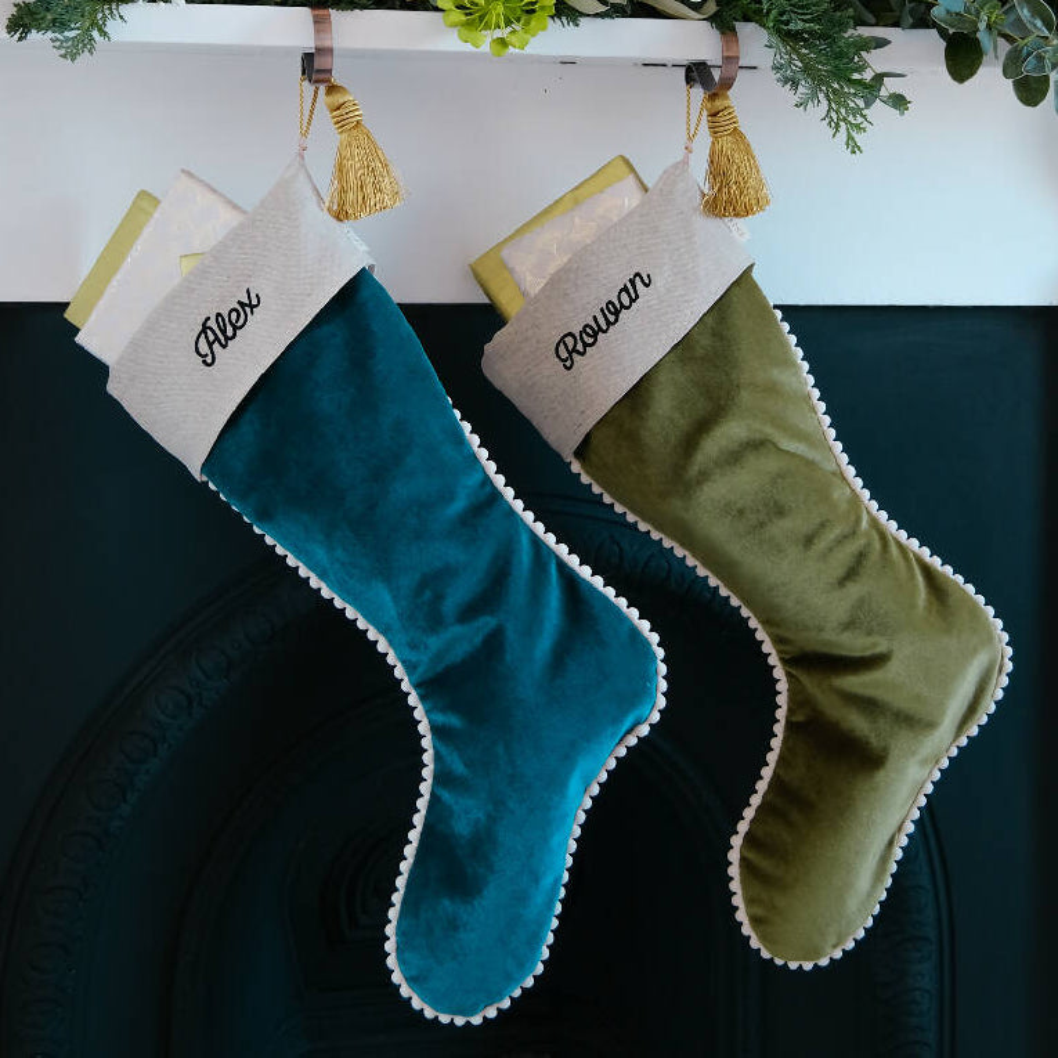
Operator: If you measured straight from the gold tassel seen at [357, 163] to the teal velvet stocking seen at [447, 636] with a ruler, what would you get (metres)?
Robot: around 0.270 m
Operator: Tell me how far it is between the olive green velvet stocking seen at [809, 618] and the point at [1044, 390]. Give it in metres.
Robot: around 0.283 m
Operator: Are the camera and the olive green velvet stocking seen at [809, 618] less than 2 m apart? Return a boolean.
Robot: true
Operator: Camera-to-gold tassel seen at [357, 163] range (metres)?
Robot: around 1.066 m
